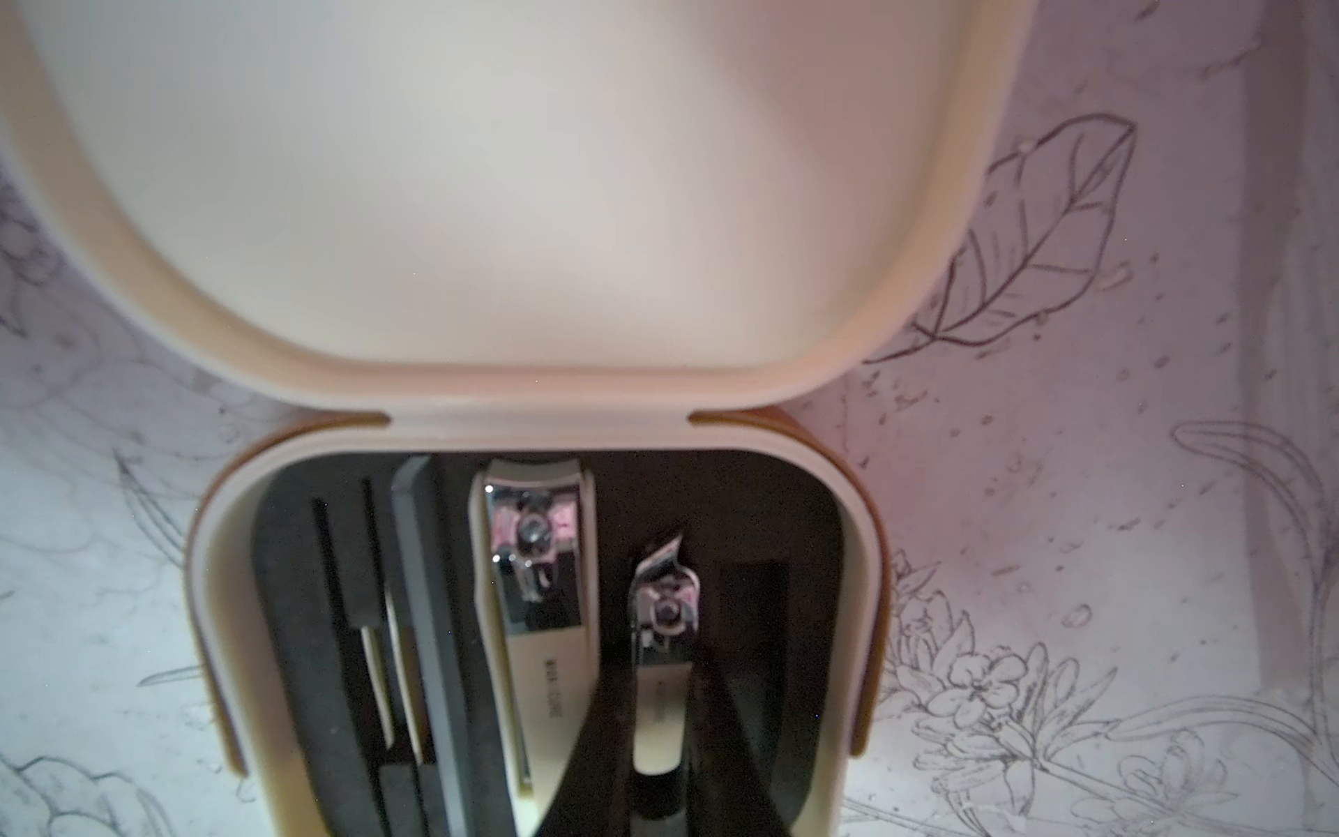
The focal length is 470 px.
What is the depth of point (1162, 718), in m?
0.117
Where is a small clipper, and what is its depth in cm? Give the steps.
Pixel: (541, 600)
Edges: (486, 647), (598, 644)
Size in the image = √((598 - 486)² + (647 - 644)²) = 112 px
Real size ≈ 1.8 cm
Distance = focal length × real size / size in the image = 470 × 1.8 / 112 = 7.6 cm
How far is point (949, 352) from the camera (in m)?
0.086
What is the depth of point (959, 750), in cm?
11.6
